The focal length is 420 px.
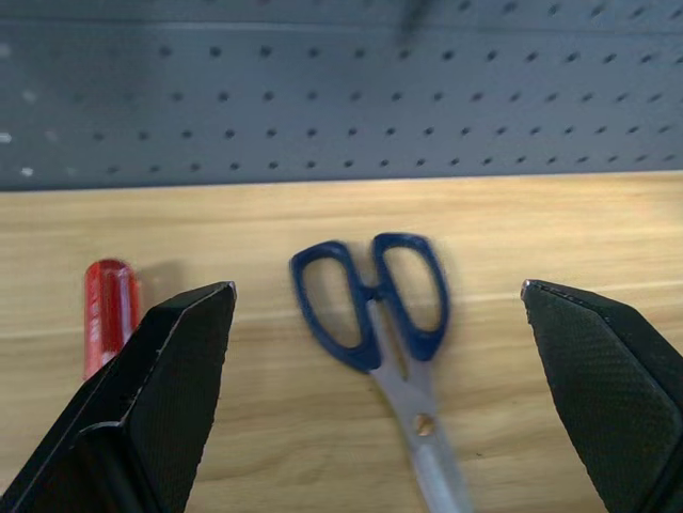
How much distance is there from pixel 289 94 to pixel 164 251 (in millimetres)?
119

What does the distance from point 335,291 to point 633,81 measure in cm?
24.0

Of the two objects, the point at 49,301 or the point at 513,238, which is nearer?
the point at 49,301

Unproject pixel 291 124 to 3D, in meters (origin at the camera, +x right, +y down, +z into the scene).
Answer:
(-0.030, -0.087, 0.269)

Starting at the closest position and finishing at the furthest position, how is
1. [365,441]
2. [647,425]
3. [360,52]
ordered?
1. [647,425]
2. [365,441]
3. [360,52]

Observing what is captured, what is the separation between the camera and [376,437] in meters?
0.184

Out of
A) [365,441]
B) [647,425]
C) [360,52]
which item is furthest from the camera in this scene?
[360,52]

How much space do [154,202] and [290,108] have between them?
0.342 ft

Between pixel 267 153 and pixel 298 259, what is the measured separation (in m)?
0.090

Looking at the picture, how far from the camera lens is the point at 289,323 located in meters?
0.217

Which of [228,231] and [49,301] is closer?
[49,301]

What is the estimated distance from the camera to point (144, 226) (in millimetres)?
250

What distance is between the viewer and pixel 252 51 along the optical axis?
0.751 feet

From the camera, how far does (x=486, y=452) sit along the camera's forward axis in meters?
0.183

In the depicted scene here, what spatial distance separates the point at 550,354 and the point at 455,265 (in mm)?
160

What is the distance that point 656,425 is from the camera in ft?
0.198

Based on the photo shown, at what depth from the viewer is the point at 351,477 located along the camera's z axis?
17.3cm

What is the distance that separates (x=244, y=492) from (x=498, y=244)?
19.7 centimetres

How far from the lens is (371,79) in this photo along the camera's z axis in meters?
0.250

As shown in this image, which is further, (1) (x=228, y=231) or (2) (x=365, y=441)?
(1) (x=228, y=231)

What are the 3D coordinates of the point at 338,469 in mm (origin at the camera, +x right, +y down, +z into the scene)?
(0, 89, 175)

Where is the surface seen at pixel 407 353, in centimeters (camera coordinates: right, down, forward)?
(3.4, 4.7, 20.7)

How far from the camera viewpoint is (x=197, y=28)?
0.216 meters
